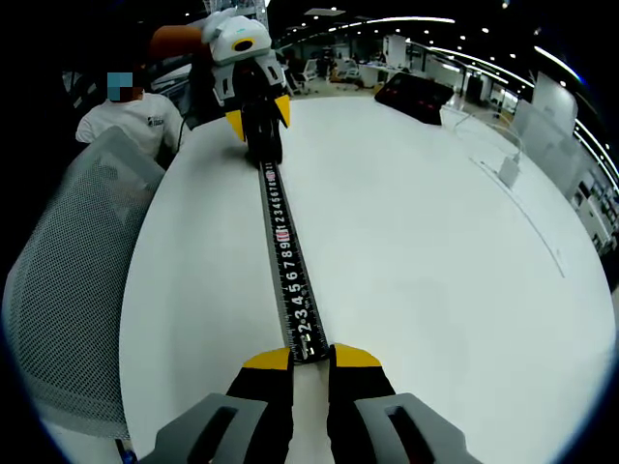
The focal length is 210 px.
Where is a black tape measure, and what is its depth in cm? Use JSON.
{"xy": [300, 314], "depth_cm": 13.1}
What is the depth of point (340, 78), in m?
3.360
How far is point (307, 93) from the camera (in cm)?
313.1
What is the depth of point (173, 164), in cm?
32.9
